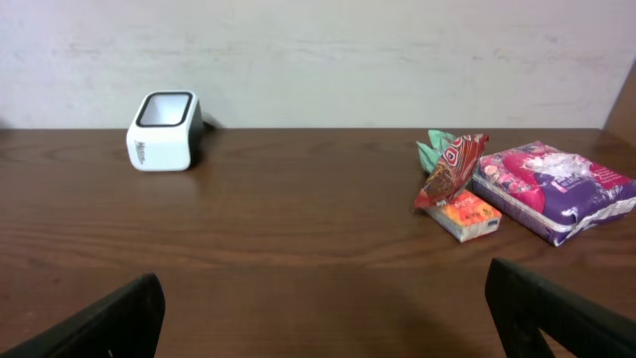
Q1. Need to know: does aligning with the red-purple package at (559, 193) require a leftward move of the jaws? Return a boolean.
A1. False

Q2. Say whether the orange-red snack wrapper at (449, 177) is less than 20 cm from the pincer tips. Return a boolean.
A2. False

